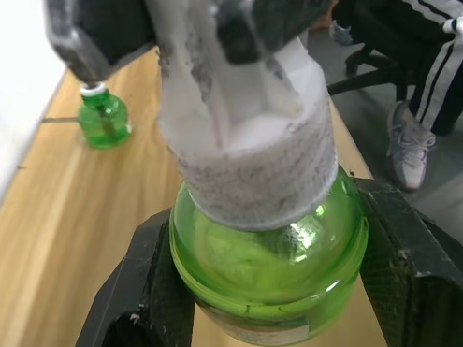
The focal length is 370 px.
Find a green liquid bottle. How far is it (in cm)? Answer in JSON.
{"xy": [266, 256], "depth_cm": 6.7}
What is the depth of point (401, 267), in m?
0.063
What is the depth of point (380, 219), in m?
0.071
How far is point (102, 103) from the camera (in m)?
0.328
